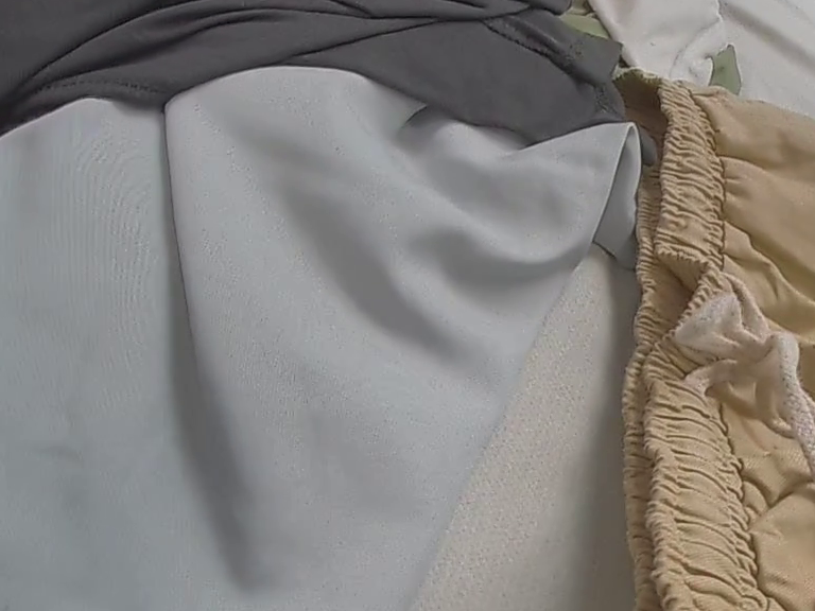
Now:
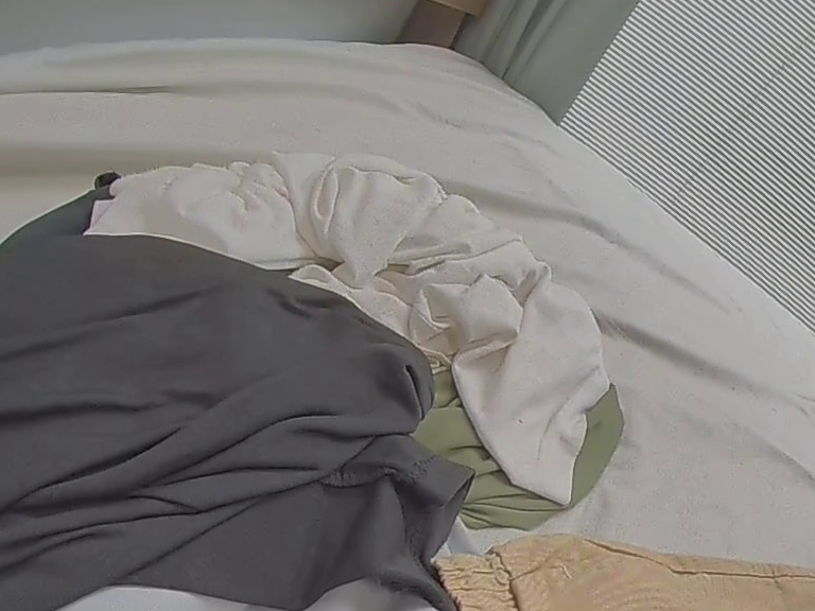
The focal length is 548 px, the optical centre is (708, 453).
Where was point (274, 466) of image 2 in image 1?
out of view
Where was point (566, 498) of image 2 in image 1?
hidden
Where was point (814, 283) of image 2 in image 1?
out of view
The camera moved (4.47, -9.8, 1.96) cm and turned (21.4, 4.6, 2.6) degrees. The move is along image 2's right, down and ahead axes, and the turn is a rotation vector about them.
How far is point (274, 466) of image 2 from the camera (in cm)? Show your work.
Match in image 1: out of view, so can't triangulate
Depth by eye ≈ 16.6 cm
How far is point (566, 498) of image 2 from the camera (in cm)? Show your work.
Match in image 1: hidden, so can't triangulate
Depth by eye ≈ 32.0 cm
